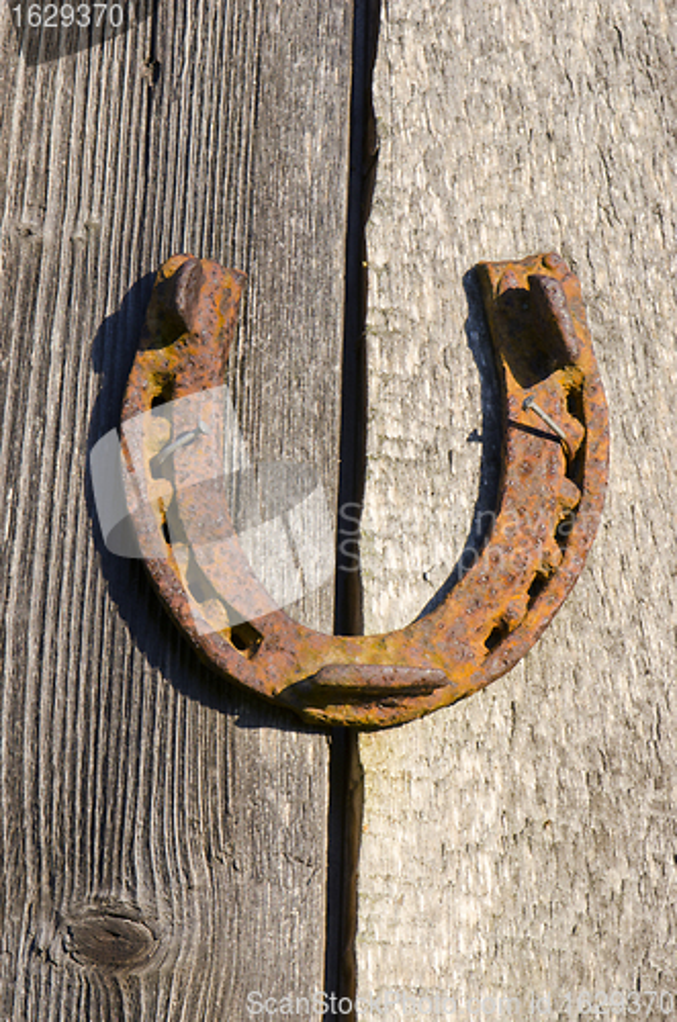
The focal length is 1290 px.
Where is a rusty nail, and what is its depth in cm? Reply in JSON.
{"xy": [549, 422], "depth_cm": 35.3}
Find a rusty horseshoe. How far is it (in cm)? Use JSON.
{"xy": [475, 601], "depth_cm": 34.7}
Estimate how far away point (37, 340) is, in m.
0.357
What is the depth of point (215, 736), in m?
0.340
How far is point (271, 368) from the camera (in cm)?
36.5
